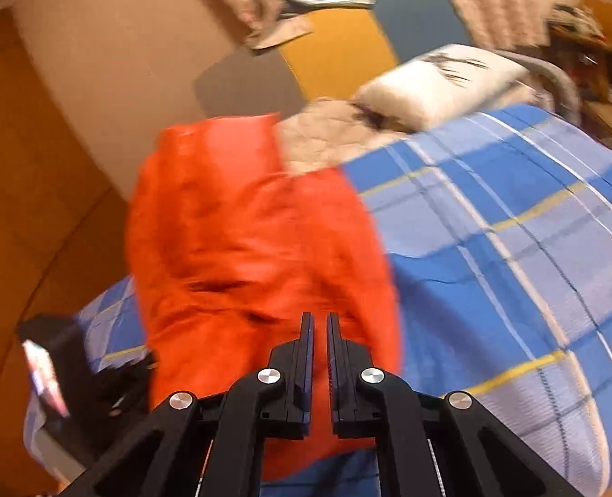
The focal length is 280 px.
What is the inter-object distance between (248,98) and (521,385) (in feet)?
3.81

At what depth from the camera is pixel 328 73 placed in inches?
36.63

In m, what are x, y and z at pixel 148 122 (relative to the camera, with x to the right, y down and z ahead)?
(-0.895, -0.704, 1.298)

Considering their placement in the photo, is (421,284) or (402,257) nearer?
(421,284)

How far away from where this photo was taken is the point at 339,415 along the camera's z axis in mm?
63

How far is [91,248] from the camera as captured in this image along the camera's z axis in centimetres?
121.8

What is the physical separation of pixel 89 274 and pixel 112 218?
41.6 centimetres

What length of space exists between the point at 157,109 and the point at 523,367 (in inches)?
66.96

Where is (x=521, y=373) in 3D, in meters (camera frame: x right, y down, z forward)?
(0.167, 0.097, 0.156)

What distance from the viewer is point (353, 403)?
0.07 m

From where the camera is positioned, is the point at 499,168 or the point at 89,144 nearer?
the point at 499,168

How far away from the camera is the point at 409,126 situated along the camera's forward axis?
0.69 meters

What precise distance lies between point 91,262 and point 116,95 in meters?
0.94

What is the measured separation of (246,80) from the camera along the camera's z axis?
0.96 m

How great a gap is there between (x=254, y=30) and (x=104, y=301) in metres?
1.11

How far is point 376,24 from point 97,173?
1.72 m

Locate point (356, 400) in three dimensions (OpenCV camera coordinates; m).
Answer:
(0.013, 0.041, 0.068)

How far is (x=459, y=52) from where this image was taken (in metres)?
0.67

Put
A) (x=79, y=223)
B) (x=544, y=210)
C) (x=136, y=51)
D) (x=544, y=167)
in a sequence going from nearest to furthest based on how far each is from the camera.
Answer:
(x=544, y=210) → (x=544, y=167) → (x=136, y=51) → (x=79, y=223)

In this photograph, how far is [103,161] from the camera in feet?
4.64

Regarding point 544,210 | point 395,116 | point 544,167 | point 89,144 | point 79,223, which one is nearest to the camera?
point 544,210

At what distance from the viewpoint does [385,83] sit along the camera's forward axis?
71.0 cm
